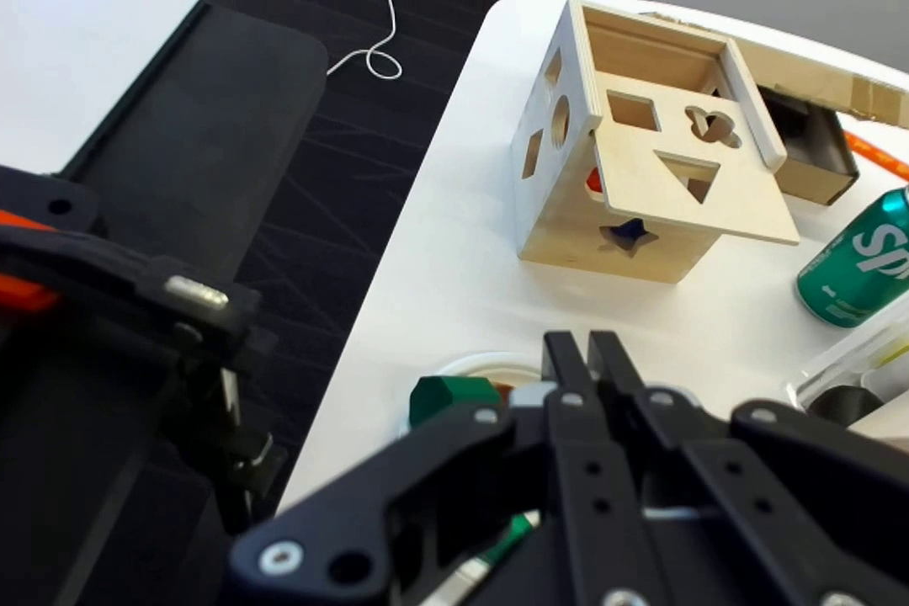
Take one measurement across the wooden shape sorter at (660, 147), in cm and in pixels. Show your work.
Real size ≈ 20.8 cm
Endpoints: (519, 125), (779, 166)
Size in the image = √((779 − 519)² + (166 − 125)²) = 263 px
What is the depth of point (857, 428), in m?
0.385
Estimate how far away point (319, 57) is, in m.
0.335
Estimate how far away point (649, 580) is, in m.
0.073
